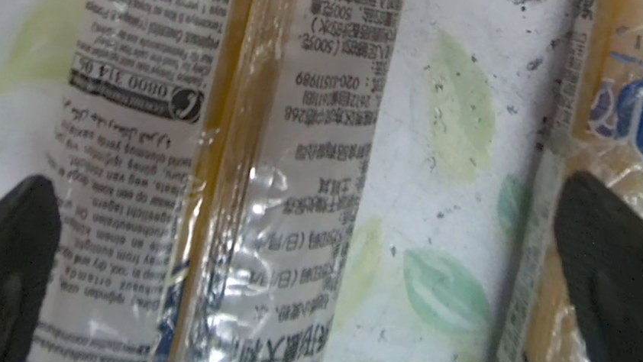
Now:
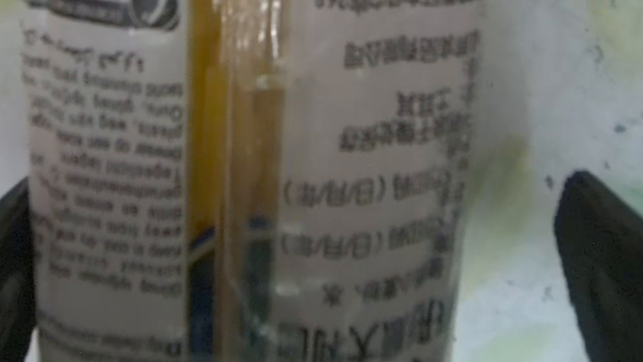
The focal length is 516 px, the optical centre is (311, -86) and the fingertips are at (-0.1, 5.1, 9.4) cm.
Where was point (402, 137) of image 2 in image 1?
[318, 207]
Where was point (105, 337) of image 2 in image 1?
[93, 340]
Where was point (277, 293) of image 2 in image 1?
[225, 310]
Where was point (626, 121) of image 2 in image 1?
[444, 210]
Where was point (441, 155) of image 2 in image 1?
[339, 222]
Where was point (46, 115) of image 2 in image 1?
[82, 171]
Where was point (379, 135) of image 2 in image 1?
[306, 205]
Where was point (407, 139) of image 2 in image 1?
[321, 209]
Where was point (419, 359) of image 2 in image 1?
out of view
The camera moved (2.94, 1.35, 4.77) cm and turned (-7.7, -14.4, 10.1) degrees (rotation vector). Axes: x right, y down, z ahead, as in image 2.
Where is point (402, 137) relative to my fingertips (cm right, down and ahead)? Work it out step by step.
In image 1: (318, 207)
Lens distortion: small
With the camera's turn undone = (318, 207) rotated by (7.7, 14.4, -10.1) degrees = (491, 116)
Parallax in x = 491 − 402 = 89 px
Pixels from centre = 491 − 311 = 180 px
Depth = (focal length × move right − pixels from centre × move ahead) ÷ parallax = (516 × 2.94 − 180 × 4.77) ÷ 89 = (1517.04 − 858.6) ÷ 89 = 658.44 ÷ 89 = 7.4 cm
Right of the camera ≈ 1.3 cm
Down from the camera ≈ 3.0 cm
Offset = (right, down, depth) − fingertips = (1.3, 3.0, 7.4) − (-0.1, 5.1, 9.4) = (1.4, -2.1, -2.0) cm
Between the fingers? no
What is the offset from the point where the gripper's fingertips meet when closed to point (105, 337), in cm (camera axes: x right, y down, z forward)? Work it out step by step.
In image 1: (93, 340)
Lens distortion: small
With the camera's turn undone = (93, 340) rotated by (7.7, 14.4, -10.1) degrees = (306, 233)
Parallax in x = 306 − 105 = 201 px
Pixels from centre = 306 − 311 = -5 px
Depth = (focal length × move right − pixels from centre × move ahead) ÷ parallax = (516 × 2.94 − (-5) × 4.77) ÷ 201 = (1517.04 − (-23.85)) ÷ 201 = 1540.89 ÷ 201 = 7.7 cm
Right of the camera ≈ -3.1 cm
Down from the camera ≈ 5.9 cm
Offset = (right, down, depth) − fingertips = (-3.1, 5.9, 7.7) − (-0.1, 5.1, 9.4) = (-3.0, 0.8, -1.7) cm
Between the fingers? maybe
